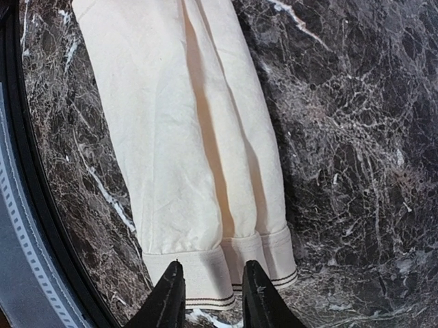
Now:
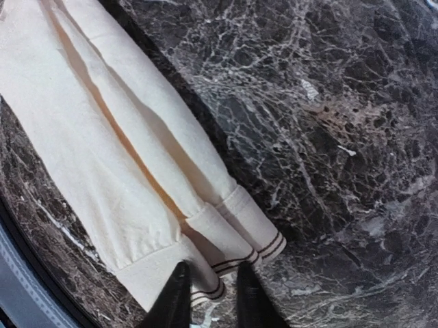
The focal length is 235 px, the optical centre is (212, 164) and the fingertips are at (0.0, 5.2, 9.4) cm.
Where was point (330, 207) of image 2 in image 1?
[383, 244]
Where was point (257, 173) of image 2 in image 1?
[346, 207]
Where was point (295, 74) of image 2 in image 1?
[395, 144]
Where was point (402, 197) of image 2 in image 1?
[428, 249]
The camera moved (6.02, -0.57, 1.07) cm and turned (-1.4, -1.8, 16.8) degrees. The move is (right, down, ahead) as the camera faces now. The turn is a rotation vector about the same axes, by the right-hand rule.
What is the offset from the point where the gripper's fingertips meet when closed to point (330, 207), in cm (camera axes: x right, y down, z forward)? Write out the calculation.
Same point in image 1: (383, 244)
Lens distortion: too large to triangulate
Depth by eye ≈ 9.3 cm
Right of the camera ≈ 5.2 cm
Down from the camera ≈ 1.9 cm
From the fingertips = (right, down, depth) - fingertips = (5.2, 1.9, 9.3) - (0.0, 5.2, 9.4) = (5.2, -3.3, -0.1) cm
If I closed now, would that point be between the fingertips? no
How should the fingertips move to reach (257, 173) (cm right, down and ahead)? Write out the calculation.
Same point in image 1: (346, 207)
Lens distortion: too large to triangulate
Depth by eye ≈ 9.8 cm
Right of the camera = (x - centre x) · depth / focal length = (257 - 212) · 9.8 / 235 = 1.9 cm
Down from the camera = (y - centre y) · depth / focal length = (173 - 164) · 9.8 / 235 = 0.4 cm
From the fingertips = (right, down, depth) - fingertips = (1.9, 0.4, 9.8) - (0.0, 5.2, 9.4) = (1.9, -4.8, 0.4) cm
If I closed now, would that point be between the fingertips? no
